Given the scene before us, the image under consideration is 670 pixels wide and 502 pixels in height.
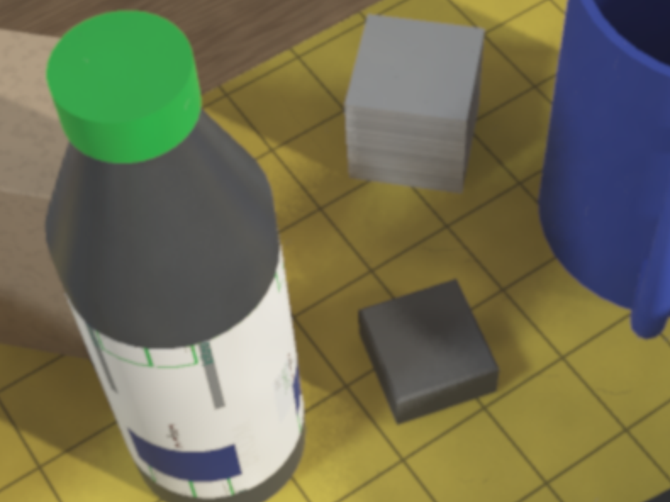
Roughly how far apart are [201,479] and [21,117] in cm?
11.3

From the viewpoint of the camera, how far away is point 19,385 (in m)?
0.43

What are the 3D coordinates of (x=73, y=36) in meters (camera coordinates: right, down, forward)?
(-0.054, -0.044, 0.280)

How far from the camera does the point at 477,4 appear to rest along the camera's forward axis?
0.52m

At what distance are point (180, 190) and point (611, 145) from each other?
0.15m

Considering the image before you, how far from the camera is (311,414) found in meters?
0.42

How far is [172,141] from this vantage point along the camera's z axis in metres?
0.28

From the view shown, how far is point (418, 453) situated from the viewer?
1.356ft

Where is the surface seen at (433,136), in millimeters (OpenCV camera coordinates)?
(32, -38, 444)

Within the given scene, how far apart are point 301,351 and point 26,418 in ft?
0.29

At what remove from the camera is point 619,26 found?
0.44 metres

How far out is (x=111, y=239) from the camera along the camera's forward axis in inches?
11.59

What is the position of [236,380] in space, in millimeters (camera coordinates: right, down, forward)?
(-25, 33, 340)

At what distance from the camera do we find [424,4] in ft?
1.69

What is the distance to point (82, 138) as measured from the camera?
274mm
